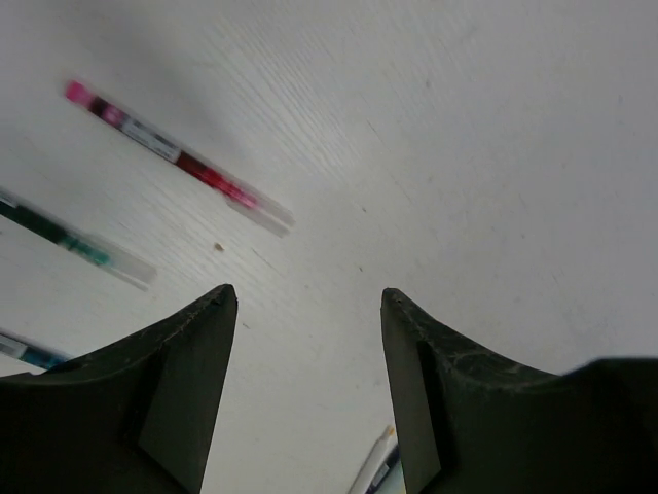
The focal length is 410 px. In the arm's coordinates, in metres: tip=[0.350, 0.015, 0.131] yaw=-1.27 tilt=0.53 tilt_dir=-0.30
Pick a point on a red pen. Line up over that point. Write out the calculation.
Red pen: at (252, 201)
Where the gripper would land: (253, 197)
Gap right in the image ≈ -0.002 m
Gap up in the image ≈ -0.002 m
Image right, in the arm's axes = (cos(yaw), sin(yaw)) = (cos(-1.27), sin(-1.27)) = (0.296, -0.955)
Image up, in the arm's axes = (-sin(yaw), cos(yaw)) = (0.955, 0.296)
Move = gap right × image right + gap up × image up = -0.002 × (0.296, -0.955) + (-0.002) × (0.955, 0.296) = (-0.003, 0.001) m
New position = tip + move = (0.350, 0.015) + (-0.003, 0.001) = (0.347, 0.016) m
Length of the move = √((-0.003)² + 0.001²) = 0.003 m
Lined up already (within 0.02 m)? 0.003 < 0.02, so yes
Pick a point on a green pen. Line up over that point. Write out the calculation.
Green pen: at (97, 251)
Where the gripper would land: (253, 197)
Gap right in the image ≈ -0.096 m
Gap up in the image ≈ -0.024 m
Image right, in the arm's axes = (cos(yaw), sin(yaw)) = (cos(-1.27), sin(-1.27)) = (0.296, -0.955)
Image up, in the arm's axes = (-sin(yaw), cos(yaw)) = (0.955, 0.296)
Move = gap right × image right + gap up × image up = -0.096 × (0.296, -0.955) + (-0.024) × (0.955, 0.296) = (-0.051, 0.085) m
New position = tip + move = (0.350, 0.015) + (-0.051, 0.085) = (0.299, 0.100) m
Length of the move = √((-0.051)² + 0.085²) = 0.099 m
Lined up already (within 0.02 m)? 0.099 ≥ 0.02, so no
